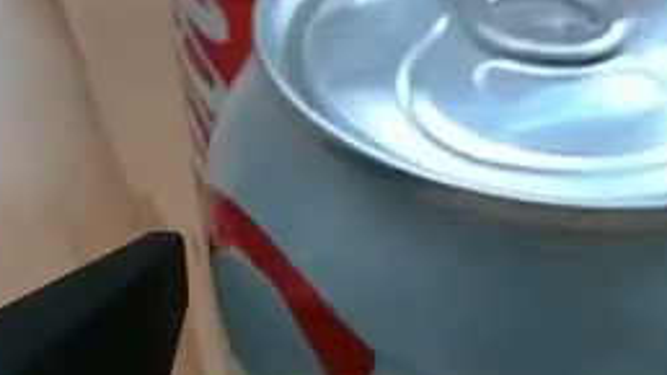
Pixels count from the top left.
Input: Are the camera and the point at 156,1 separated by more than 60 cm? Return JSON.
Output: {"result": false}
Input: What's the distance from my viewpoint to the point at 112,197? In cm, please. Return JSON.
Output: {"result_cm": 24.6}
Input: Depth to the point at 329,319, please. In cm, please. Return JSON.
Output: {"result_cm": 6.9}
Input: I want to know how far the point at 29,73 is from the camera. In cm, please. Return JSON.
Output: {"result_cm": 29.5}
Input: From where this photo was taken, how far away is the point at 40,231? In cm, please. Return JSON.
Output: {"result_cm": 23.6}
